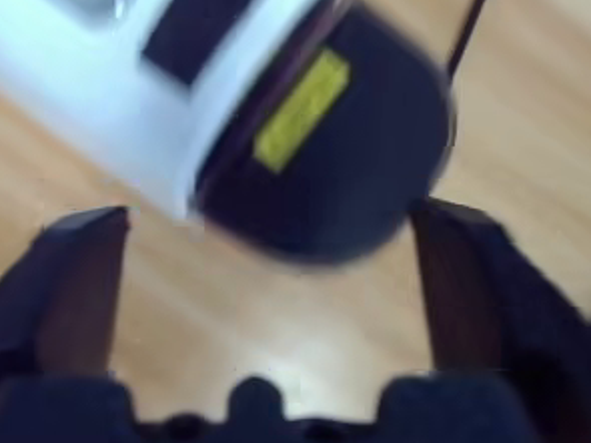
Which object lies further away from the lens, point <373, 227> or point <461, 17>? point <461, 17>
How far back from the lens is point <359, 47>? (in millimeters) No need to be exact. 226
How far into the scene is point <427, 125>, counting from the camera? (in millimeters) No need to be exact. 227
